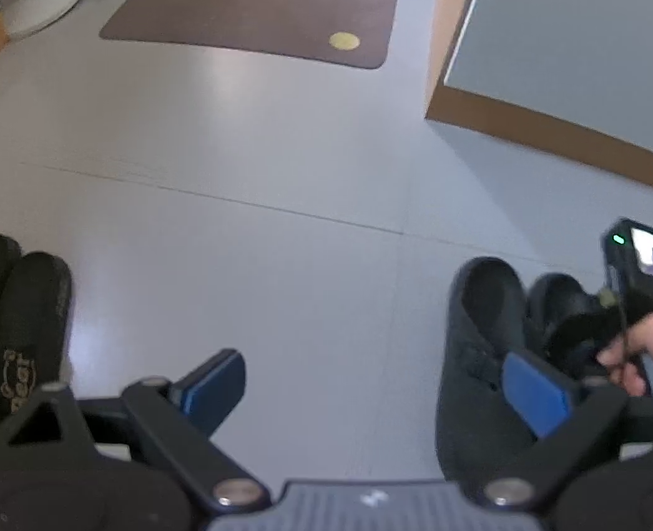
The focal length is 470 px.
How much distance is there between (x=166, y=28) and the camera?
30.58 inches

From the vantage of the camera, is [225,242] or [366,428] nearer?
[366,428]

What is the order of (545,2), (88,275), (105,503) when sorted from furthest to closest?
(88,275) > (545,2) > (105,503)

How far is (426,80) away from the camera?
753mm

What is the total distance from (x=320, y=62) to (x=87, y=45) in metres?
0.477

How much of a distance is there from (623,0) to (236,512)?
24.76 inches

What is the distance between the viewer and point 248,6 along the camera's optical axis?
32.21 inches

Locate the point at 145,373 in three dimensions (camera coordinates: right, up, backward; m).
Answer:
(-0.215, -0.127, -0.504)

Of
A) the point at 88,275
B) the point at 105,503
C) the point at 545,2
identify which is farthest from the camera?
the point at 88,275

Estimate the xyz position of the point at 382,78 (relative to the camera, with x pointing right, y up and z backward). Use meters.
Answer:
(0.092, 0.322, -0.746)

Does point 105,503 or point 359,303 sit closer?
point 105,503

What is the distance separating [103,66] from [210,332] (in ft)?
1.829

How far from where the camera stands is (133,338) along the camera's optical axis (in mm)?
520

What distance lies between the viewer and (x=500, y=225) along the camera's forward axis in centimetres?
62.7

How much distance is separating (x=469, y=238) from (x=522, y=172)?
17.0cm

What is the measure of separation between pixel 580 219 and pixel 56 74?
38.10 inches

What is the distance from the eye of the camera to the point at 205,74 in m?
0.724

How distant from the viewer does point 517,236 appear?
622 millimetres

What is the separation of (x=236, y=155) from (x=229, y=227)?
120 millimetres

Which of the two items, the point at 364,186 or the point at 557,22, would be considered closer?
the point at 557,22

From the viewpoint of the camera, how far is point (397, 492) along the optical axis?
6.2 cm

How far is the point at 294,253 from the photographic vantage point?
58.6cm

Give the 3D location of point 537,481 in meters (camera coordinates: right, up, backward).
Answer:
(0.032, -0.034, -0.061)
